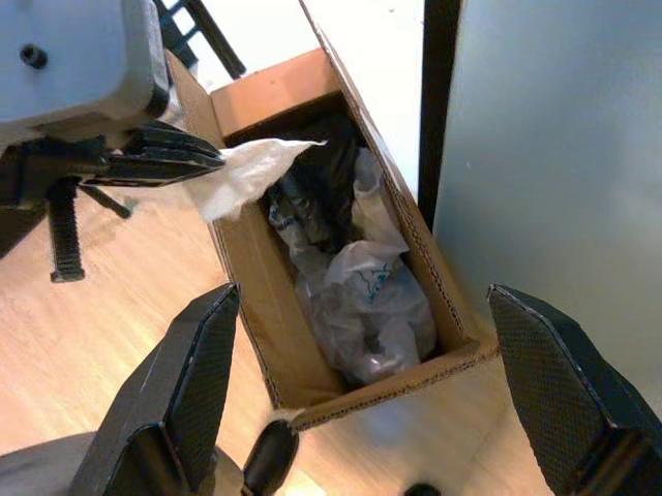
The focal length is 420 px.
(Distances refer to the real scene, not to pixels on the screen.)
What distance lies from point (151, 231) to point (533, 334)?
88.9 centimetres

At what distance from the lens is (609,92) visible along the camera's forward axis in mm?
202

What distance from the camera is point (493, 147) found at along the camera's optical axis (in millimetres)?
297

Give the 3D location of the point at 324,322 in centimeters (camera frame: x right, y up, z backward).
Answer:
(-0.9, -10.5, -55.2)

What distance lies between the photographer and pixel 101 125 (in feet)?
0.404

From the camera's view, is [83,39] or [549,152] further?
[549,152]

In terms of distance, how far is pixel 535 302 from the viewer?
95 millimetres

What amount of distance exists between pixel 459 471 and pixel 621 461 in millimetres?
652

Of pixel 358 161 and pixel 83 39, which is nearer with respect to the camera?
pixel 83 39

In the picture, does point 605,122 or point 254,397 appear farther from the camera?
point 254,397

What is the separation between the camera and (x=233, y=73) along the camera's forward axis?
0.819 metres

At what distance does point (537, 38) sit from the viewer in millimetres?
205

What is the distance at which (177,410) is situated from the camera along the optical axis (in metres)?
0.070

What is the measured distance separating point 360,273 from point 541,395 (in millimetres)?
461

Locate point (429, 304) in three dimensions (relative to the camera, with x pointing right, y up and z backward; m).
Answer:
(0.126, -0.077, -0.529)

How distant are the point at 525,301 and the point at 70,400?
3.012ft

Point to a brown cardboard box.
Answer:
(249,273)

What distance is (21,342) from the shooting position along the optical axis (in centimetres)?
84.5
